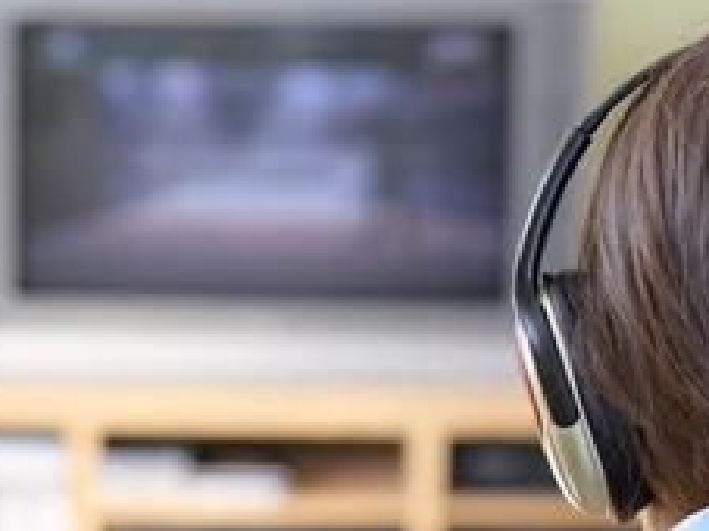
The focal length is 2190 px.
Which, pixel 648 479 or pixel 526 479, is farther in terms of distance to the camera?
pixel 526 479

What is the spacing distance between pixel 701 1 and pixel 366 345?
35.9 inches

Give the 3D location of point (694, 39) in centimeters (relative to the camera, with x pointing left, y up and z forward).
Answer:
(-15, 10, 97)

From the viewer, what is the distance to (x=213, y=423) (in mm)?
3490

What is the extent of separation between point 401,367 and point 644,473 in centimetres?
268

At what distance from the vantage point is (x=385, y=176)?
143 inches

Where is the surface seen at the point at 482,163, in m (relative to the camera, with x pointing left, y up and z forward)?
(-0.21, 0.17, 3.62)

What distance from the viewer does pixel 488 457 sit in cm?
358

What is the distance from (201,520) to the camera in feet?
11.5

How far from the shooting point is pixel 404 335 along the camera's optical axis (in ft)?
11.9

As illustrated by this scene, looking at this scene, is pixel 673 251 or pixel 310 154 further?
pixel 310 154

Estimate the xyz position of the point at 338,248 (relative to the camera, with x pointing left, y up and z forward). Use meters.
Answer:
(0.03, 0.03, 3.64)

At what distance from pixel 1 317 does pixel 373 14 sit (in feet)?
2.57

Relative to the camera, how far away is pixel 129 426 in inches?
138

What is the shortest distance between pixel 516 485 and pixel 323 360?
14.8 inches

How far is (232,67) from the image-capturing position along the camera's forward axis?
3.56 m

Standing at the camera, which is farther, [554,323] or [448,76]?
[448,76]

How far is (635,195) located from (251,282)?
9.05 feet

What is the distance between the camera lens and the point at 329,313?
11.9 ft

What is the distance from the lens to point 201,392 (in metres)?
3.52

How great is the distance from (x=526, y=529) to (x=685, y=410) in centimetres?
272
